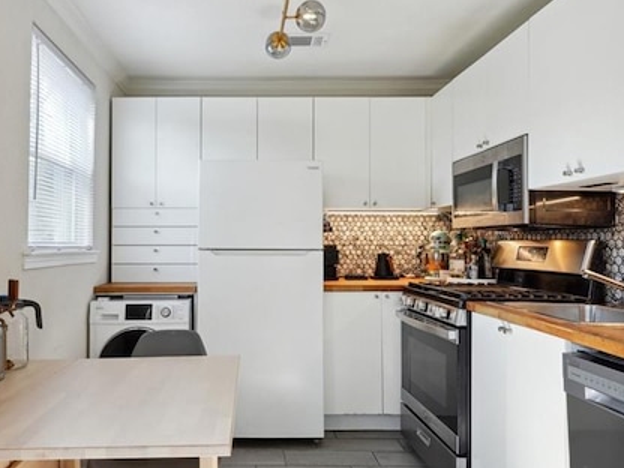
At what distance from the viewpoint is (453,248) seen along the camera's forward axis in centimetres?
381

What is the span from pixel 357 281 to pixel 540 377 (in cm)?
169

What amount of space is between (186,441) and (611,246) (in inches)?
87.4

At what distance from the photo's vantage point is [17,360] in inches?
70.9

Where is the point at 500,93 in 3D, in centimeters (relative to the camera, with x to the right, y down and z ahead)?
(99, -75, 279)

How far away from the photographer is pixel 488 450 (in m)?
2.34

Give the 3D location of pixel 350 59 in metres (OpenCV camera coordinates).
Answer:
(0.26, -1.23, 3.53)

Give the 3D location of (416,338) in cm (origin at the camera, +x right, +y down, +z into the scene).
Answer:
(61, 62, 309)

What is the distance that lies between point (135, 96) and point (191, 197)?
1.02m

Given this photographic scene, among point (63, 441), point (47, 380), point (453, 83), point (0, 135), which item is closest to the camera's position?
point (63, 441)

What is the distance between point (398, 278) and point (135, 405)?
2.82m

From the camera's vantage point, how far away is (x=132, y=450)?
1.05m

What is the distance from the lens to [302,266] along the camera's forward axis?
3.21m

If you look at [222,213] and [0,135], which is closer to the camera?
[0,135]

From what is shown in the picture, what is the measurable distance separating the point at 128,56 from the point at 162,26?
61 cm

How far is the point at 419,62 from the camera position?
3.68m

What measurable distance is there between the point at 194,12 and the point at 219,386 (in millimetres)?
2096

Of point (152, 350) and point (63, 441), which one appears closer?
point (63, 441)

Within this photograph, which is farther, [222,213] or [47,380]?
[222,213]

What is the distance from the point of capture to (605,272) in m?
2.55

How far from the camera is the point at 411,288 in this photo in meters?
3.21

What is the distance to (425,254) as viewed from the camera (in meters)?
3.99

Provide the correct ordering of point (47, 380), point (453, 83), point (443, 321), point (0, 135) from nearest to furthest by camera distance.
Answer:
point (47, 380) → point (0, 135) → point (443, 321) → point (453, 83)
